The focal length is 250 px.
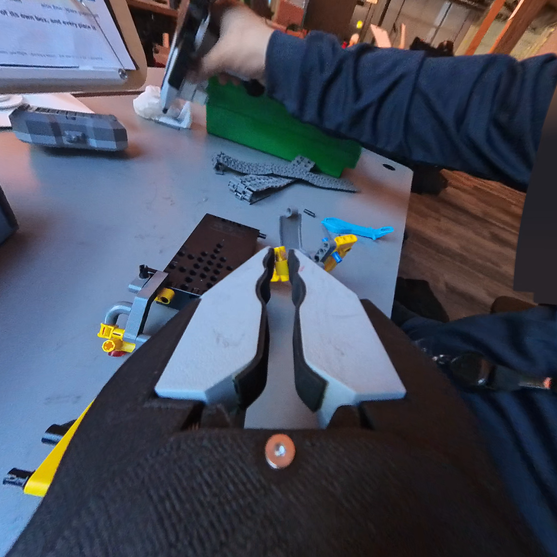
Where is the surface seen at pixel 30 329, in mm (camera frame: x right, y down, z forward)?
(-157, 33, 164)

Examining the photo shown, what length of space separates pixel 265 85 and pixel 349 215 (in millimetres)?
212

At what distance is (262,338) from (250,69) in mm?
380

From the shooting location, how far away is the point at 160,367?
71mm

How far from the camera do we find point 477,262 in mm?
1892

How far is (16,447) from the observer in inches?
4.97

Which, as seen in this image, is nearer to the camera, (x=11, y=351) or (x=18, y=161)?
(x=11, y=351)

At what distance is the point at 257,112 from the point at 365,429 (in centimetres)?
49.0

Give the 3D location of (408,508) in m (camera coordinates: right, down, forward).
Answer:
(0.022, 0.039, 0.043)

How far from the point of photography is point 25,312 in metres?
0.17

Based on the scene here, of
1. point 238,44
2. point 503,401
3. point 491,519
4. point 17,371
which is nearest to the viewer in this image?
point 491,519

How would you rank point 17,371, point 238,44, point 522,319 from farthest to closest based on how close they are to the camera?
1. point 238,44
2. point 522,319
3. point 17,371

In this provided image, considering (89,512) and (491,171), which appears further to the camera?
(491,171)

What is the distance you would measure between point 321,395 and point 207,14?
0.40 meters

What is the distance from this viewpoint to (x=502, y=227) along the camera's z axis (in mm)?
2554

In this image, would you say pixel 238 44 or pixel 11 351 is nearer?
pixel 11 351

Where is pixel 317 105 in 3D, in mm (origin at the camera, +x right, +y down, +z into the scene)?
(52, -226, 327)

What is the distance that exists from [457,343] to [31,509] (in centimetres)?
34.5

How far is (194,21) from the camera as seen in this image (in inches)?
11.37

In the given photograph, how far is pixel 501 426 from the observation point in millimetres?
194

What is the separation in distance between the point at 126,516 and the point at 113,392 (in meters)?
0.03

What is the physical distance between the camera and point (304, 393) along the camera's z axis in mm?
76

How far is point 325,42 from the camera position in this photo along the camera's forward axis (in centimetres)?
29.9
